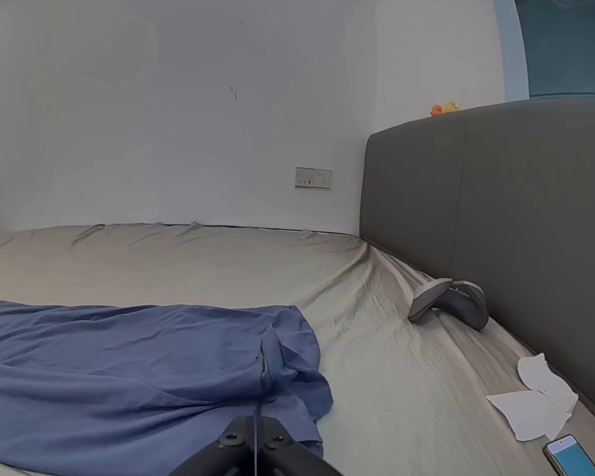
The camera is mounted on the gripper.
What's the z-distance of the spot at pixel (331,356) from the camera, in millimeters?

roughly 385 mm

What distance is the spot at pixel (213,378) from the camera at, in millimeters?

roughly 286 mm

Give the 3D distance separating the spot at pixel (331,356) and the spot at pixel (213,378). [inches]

roughly 6.9 in

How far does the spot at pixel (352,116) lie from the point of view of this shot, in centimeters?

roughly 134.5 cm

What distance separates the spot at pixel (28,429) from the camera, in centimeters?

roughly 15.4 cm

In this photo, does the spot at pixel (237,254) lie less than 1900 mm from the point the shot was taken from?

yes

